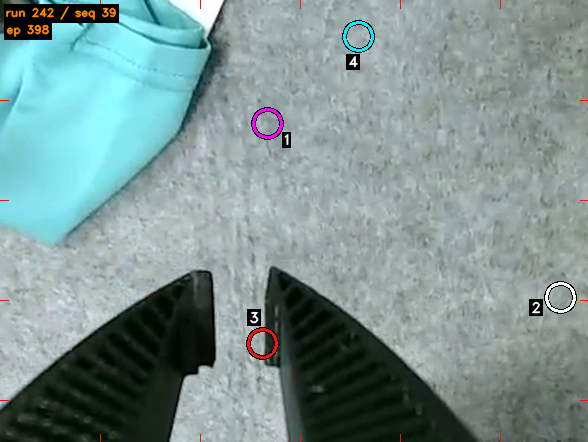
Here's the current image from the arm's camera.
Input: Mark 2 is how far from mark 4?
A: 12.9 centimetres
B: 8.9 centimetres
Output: A
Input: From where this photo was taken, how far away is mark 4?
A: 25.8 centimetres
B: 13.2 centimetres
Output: A
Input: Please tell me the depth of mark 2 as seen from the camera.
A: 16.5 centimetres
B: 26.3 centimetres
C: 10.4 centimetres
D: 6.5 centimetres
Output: B
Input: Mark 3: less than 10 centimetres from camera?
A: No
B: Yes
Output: A
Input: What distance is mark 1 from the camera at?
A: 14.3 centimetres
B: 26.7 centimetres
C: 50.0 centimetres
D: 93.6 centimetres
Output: B
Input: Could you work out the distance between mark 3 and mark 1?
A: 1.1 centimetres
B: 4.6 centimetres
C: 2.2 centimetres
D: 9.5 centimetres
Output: D
